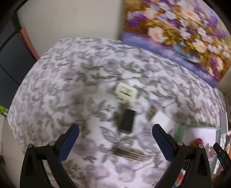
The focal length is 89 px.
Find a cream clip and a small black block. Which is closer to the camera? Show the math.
Cream clip: at (126, 92), depth ≈ 23.1 cm
Small black block: at (127, 123), depth ≈ 18.3 cm
Compare the depths: 18.3 < 23.1
Closer to the camera: small black block
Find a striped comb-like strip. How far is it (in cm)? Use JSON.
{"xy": [128, 154], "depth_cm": 17.4}
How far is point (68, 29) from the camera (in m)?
0.398
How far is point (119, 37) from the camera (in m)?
0.388
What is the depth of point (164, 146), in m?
0.072
